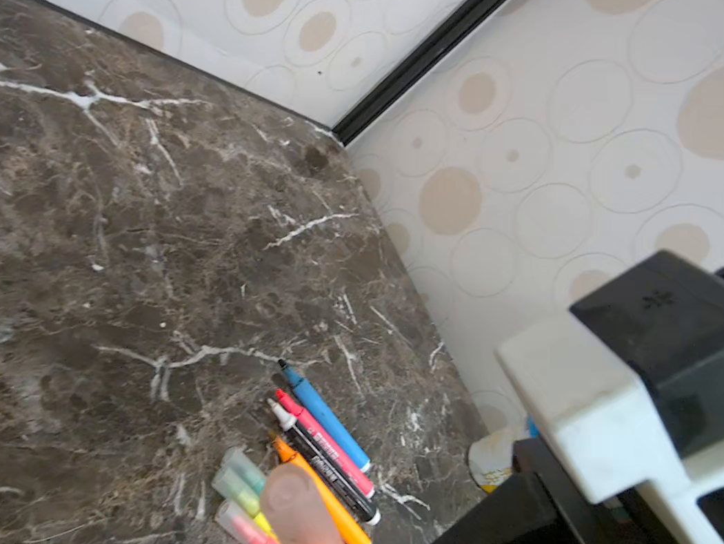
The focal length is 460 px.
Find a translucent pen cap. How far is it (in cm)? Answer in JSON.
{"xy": [292, 501], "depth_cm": 12.4}
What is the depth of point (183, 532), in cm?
27.5
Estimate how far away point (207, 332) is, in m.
0.363
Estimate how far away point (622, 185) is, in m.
0.642
